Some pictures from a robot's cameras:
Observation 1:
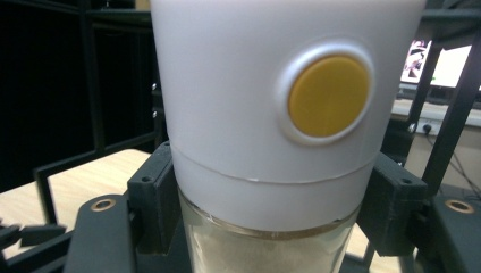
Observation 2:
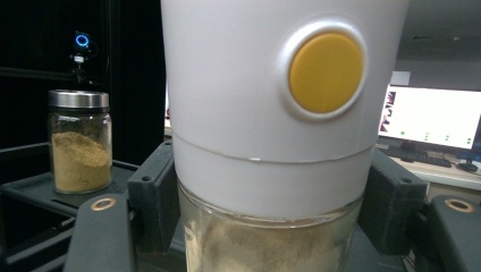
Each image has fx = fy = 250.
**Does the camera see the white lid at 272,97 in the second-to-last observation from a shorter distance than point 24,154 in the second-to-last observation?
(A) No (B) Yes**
(B)

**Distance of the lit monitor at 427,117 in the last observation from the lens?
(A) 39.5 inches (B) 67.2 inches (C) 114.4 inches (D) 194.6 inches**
(B)

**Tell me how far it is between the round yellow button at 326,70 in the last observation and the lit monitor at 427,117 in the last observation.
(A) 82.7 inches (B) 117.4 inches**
(A)

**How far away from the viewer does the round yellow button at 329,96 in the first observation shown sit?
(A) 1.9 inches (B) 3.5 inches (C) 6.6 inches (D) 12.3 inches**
(A)

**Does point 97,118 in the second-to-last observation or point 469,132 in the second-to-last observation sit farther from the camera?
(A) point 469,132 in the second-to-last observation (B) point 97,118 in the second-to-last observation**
(A)

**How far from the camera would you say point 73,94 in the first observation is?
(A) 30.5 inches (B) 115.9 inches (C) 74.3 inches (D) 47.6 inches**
(D)

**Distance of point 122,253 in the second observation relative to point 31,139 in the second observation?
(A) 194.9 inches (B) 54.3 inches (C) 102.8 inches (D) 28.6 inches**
(B)

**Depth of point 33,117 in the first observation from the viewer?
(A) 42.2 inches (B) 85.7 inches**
(A)

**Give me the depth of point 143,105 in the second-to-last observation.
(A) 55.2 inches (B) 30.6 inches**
(A)

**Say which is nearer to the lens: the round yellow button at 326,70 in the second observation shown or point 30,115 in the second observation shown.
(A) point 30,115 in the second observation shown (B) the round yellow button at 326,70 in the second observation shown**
(B)

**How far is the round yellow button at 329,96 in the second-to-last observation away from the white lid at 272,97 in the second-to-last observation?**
0.4 inches.

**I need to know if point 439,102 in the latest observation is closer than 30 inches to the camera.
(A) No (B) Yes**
(A)

